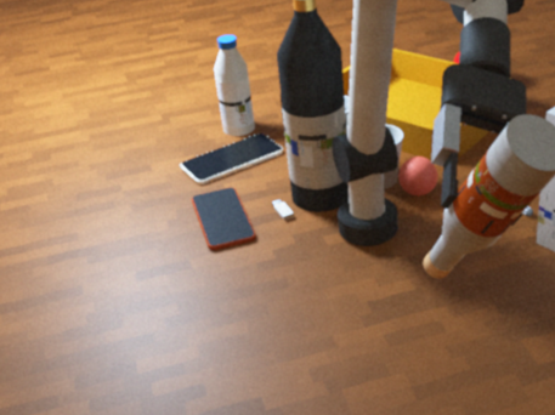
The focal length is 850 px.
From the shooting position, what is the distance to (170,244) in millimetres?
1210

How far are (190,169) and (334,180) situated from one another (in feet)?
0.873

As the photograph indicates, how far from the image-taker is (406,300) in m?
1.059

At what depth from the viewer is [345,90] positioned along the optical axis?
1.519 m

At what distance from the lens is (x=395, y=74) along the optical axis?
158.1 cm

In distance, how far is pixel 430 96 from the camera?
150.4cm

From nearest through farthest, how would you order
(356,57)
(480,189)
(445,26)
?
(480,189)
(356,57)
(445,26)

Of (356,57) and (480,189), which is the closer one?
(480,189)

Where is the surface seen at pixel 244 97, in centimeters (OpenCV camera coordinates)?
(-5.5, -18.4, 142.6)

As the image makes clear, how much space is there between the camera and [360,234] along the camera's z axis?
3.764 feet

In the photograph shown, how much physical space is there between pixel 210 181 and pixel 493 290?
0.489 metres

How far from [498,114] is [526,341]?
273 millimetres

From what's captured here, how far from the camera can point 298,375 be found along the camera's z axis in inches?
38.23

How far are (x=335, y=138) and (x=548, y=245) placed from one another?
312 millimetres

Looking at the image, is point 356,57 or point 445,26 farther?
point 445,26

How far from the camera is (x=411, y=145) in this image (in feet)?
4.402

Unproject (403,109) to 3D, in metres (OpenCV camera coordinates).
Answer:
(0.219, -0.169, 1.472)
